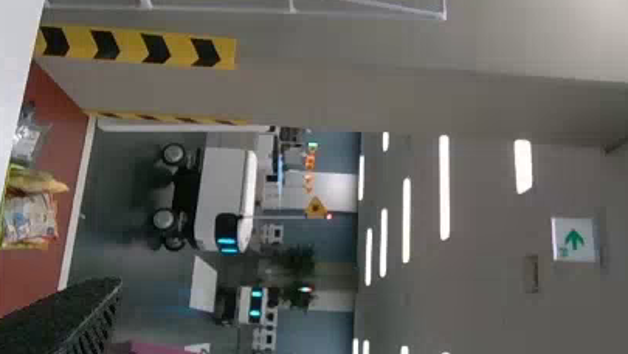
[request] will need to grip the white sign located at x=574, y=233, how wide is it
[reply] I'd estimate 0.23 m.
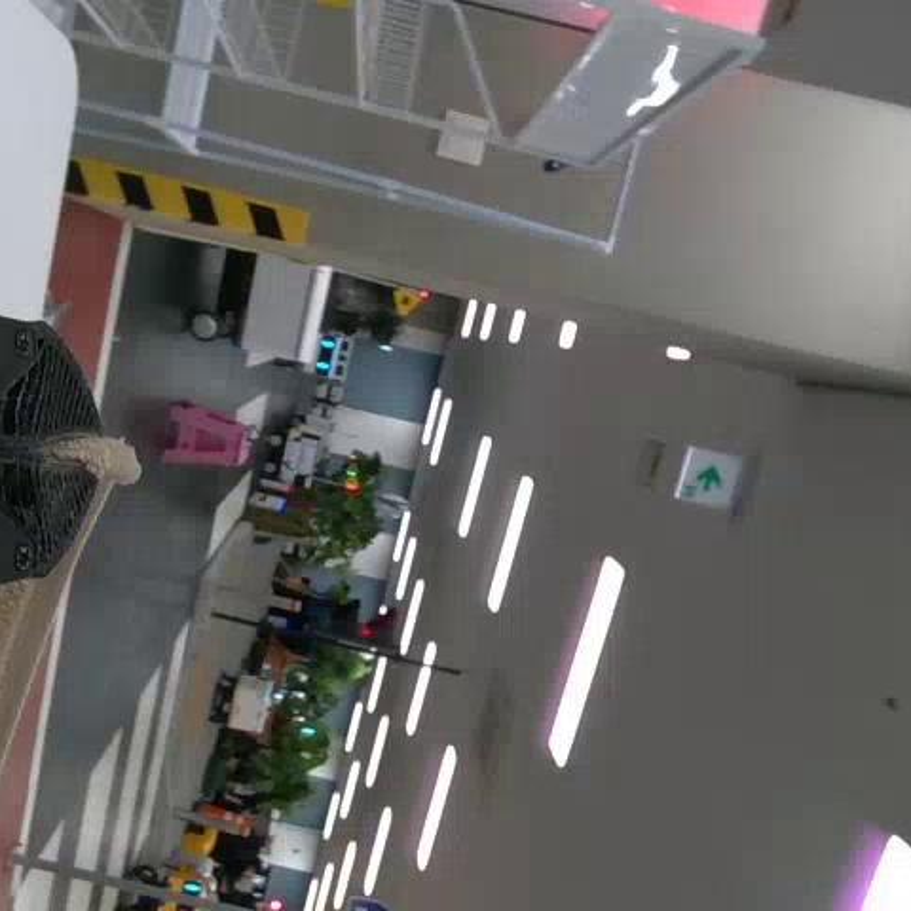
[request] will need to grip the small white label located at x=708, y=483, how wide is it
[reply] I'd estimate 0.23 m.
